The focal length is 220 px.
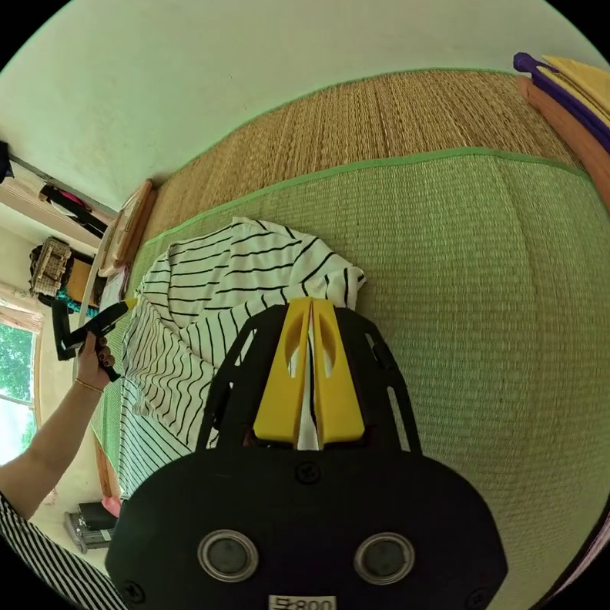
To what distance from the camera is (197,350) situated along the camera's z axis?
27.1cm

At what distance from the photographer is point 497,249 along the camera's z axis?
5.12 inches

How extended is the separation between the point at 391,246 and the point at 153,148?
729 mm

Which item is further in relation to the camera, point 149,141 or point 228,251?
point 149,141

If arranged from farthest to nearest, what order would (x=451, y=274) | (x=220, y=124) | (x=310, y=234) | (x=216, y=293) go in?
(x=220, y=124) > (x=216, y=293) > (x=310, y=234) > (x=451, y=274)

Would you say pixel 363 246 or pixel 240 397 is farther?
pixel 363 246

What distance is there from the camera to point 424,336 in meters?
0.153

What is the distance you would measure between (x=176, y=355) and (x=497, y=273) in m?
0.392

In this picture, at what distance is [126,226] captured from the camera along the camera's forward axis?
502mm

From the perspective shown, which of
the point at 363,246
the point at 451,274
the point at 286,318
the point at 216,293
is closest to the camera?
the point at 286,318

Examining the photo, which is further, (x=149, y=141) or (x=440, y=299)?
(x=149, y=141)

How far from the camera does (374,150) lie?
8.42 inches

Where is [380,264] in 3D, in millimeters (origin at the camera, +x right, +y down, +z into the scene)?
(68, -36, 185)

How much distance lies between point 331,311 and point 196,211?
413mm

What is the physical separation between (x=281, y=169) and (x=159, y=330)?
32.7 cm

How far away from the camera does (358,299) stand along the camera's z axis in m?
0.187

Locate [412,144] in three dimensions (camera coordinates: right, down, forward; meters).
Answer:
(0.125, -0.189, 0.191)

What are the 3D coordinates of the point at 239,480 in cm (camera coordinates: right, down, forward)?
(-1.7, 4.3, 4.1)

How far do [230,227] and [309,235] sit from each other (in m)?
0.146

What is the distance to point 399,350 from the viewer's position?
160mm

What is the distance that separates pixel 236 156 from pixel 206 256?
9.04 inches

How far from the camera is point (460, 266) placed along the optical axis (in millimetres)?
147

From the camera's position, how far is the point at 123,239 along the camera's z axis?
497 millimetres
